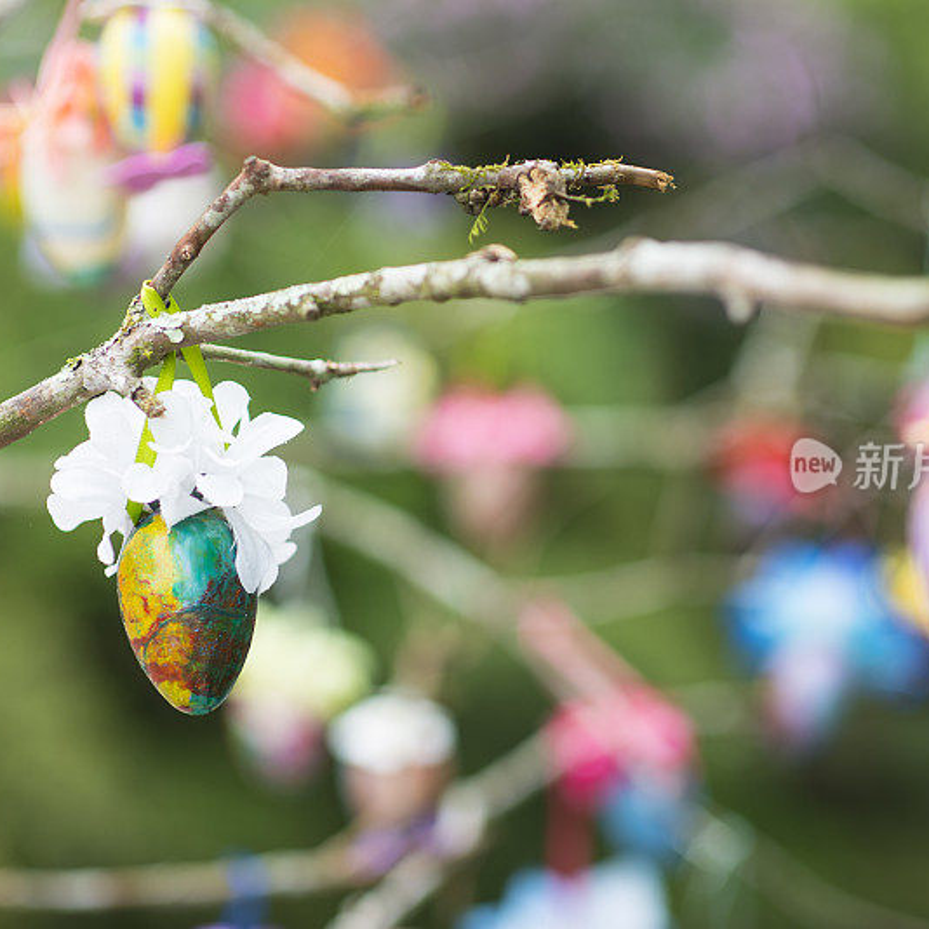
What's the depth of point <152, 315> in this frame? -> roughly 58.5cm
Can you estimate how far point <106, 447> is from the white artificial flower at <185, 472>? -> roughly 2.5cm
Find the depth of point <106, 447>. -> roughly 58.2cm
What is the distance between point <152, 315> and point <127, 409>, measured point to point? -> roughly 2.9cm
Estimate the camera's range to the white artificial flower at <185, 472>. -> roughly 59.2cm
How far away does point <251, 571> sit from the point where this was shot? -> roughly 62.4cm
